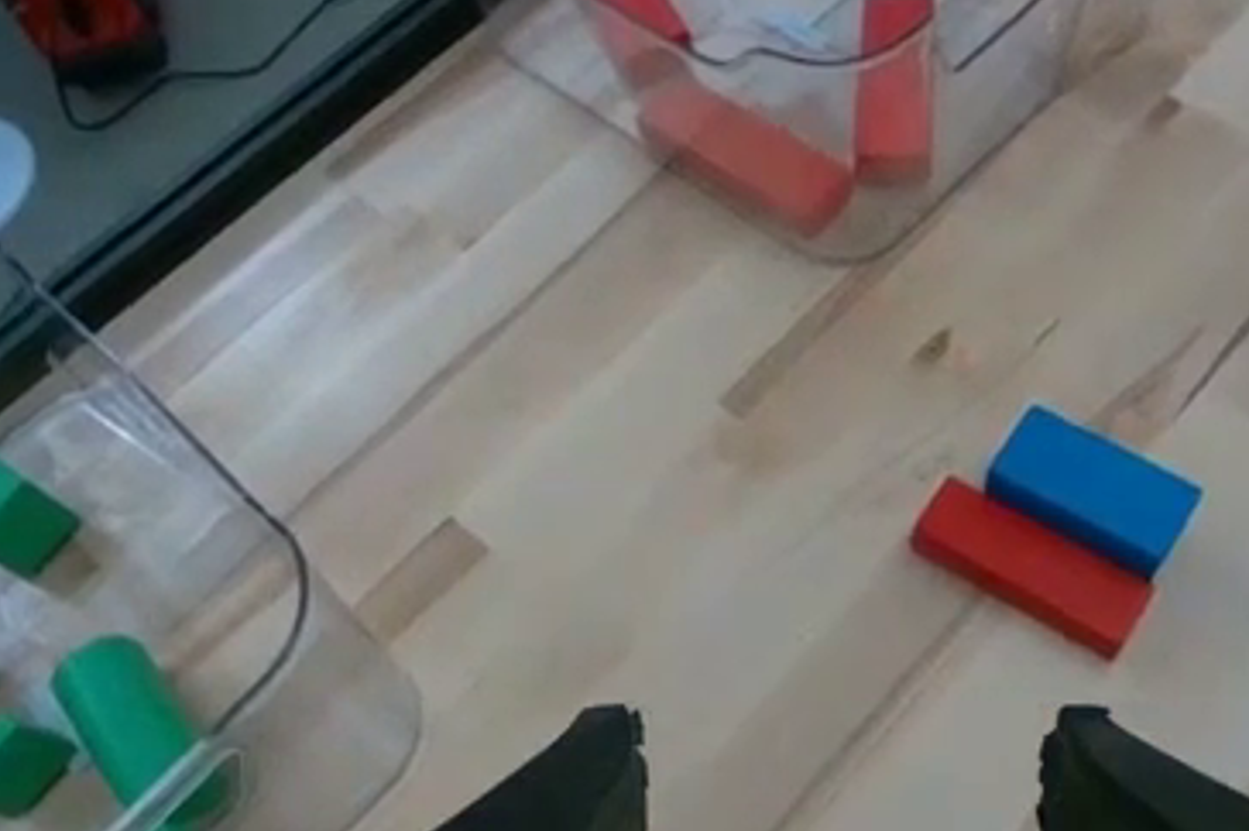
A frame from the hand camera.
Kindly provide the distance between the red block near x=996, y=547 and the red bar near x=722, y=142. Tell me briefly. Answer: Best guess: 7.9 in.
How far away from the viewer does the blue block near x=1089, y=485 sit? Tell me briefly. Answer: 13.7 in.
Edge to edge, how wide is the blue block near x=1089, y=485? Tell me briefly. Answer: Probably around 1.3 in.
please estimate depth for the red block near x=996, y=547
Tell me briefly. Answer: That's 14.0 in.
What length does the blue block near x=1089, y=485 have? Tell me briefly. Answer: 2.4 in end to end.
